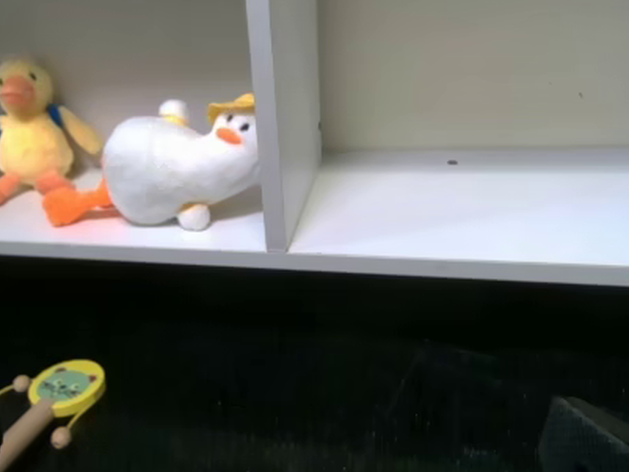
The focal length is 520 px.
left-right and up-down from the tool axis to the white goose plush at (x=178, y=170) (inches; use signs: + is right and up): (-1.9, -1.9)
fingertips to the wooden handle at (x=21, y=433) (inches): 10.2
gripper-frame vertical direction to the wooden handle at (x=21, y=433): down
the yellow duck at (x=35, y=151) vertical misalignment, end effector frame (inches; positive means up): -2.8
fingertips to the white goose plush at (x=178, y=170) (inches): 10.2
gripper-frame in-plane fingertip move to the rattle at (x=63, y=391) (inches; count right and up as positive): (-4.8, -6.8)
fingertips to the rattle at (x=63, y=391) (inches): 10.8
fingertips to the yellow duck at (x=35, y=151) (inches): 16.1
